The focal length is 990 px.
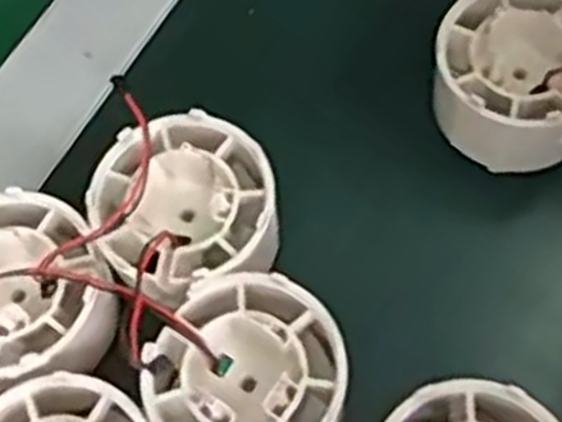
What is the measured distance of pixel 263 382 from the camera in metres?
0.27

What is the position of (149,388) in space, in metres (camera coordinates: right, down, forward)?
(-0.034, 0.045, 0.262)

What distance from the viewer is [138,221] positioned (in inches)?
11.24

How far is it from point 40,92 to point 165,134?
72mm

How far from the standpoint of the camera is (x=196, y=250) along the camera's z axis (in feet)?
0.92

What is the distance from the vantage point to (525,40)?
0.30 metres

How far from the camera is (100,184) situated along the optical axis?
11.21 inches

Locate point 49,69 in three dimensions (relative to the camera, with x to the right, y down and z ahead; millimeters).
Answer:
(-81, -50, 345)

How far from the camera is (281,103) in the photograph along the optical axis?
41.1cm

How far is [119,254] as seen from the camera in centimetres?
28.2

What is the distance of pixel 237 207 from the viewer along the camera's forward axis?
0.28 metres

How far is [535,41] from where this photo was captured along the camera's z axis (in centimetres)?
30.3

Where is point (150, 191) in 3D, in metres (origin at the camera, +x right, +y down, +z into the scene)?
(-0.039, -0.006, 0.295)
